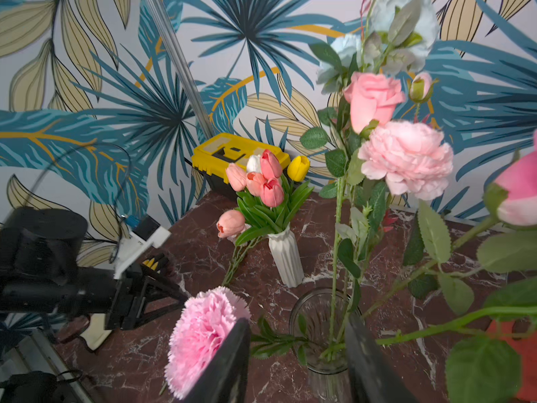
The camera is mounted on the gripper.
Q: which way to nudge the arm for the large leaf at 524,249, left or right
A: right
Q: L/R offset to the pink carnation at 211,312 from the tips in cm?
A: 6.9cm left
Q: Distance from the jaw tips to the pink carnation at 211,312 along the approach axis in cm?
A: 6.0cm
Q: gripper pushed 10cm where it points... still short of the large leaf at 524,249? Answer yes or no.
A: no
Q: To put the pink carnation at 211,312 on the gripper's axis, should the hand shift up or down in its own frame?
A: down
